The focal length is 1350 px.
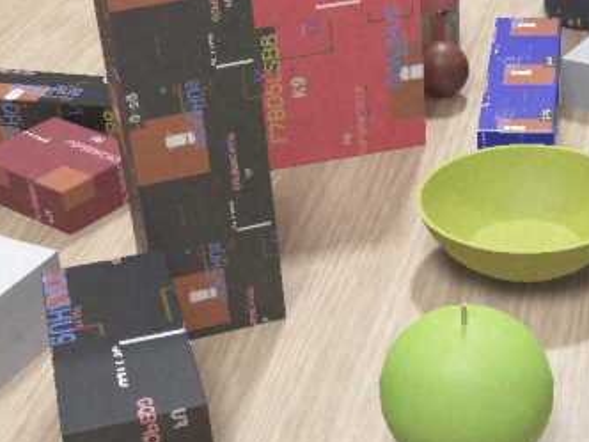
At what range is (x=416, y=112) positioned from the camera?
0.875 m

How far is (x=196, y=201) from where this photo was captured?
26.66 inches

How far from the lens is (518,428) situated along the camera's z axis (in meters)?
0.569

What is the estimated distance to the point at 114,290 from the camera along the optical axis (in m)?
0.628

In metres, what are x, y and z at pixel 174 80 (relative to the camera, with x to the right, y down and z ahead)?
(-0.057, -0.066, 0.644)

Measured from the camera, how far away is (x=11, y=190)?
847mm

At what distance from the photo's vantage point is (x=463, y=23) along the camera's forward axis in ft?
3.482

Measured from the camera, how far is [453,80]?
0.924 metres

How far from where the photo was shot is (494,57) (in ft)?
2.948

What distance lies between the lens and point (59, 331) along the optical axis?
23.74 inches
